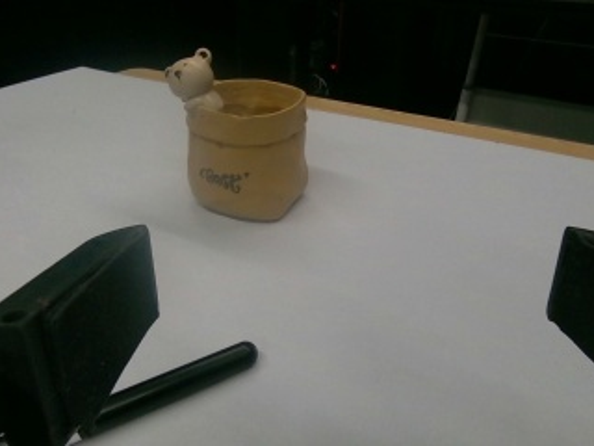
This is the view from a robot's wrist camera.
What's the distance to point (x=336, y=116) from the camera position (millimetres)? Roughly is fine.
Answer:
about 449 mm
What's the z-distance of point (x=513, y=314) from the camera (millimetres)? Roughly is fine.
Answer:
about 203 mm
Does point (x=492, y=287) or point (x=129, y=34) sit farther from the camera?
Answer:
point (x=129, y=34)
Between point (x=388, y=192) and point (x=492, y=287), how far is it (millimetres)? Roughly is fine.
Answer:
about 114 mm
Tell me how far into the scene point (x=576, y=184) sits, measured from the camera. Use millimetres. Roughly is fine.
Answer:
about 311 mm
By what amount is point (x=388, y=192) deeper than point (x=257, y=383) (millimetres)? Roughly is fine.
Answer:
about 132 mm
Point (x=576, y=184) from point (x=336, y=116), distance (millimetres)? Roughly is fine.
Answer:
about 243 mm
